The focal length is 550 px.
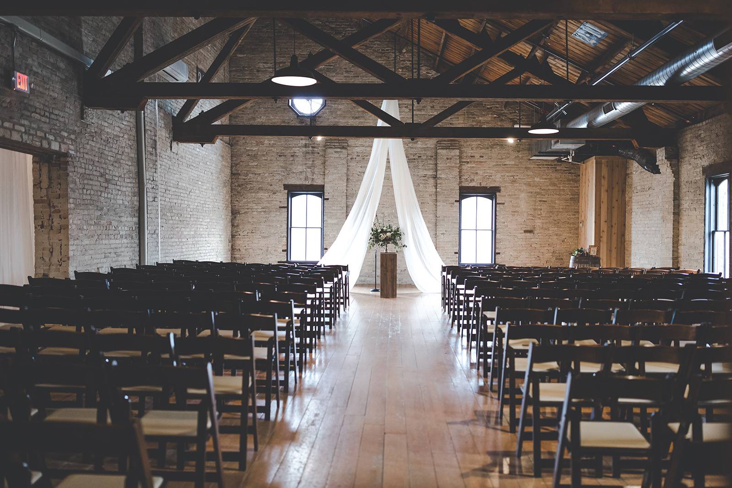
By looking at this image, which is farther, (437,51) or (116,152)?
(437,51)

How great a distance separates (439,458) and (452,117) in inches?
541

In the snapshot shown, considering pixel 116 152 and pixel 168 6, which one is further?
pixel 116 152

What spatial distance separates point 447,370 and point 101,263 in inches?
249

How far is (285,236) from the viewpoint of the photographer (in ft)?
53.7

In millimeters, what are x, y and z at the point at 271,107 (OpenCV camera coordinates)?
(-2764, -4002, 16156)

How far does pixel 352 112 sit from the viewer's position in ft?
52.9

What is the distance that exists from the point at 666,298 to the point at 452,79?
455 centimetres

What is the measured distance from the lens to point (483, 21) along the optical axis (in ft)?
38.7

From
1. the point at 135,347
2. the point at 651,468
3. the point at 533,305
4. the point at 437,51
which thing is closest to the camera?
the point at 651,468

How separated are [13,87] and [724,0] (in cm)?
808

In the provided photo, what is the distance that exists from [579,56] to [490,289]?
22.7ft

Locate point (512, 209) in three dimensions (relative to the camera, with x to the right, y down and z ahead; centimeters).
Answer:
(433, -103, 1631)

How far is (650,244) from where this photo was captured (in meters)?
13.0

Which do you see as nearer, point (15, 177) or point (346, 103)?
point (15, 177)

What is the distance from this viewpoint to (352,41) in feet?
32.2

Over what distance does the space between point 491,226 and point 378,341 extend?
9.85m

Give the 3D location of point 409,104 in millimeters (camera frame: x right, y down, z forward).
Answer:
(1258, -4072, 16062)

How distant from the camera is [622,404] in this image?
3262 millimetres

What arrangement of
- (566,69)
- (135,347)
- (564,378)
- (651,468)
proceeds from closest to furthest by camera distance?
1. (651,468)
2. (135,347)
3. (564,378)
4. (566,69)

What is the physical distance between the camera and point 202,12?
5953mm

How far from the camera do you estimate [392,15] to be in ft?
19.9

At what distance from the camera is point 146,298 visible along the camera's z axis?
5.06 meters
